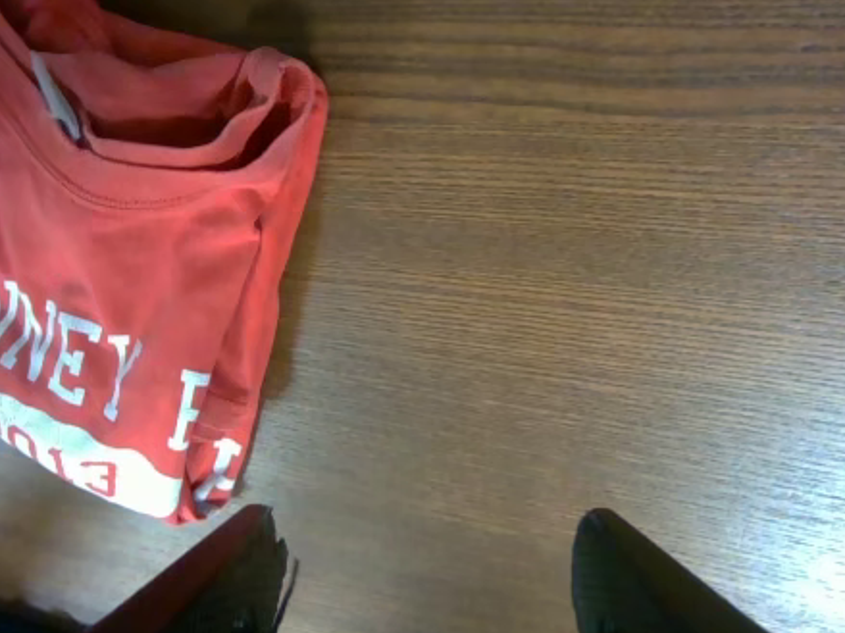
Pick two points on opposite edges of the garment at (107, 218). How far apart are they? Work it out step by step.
Real size ≈ 20.8 cm
Edges: (49, 468), (152, 29)
Size in pixels = √((152 - 49)² + (468 - 29)²) = 451 px
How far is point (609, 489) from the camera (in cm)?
25.8
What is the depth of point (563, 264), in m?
0.24
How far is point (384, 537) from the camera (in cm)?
30.3
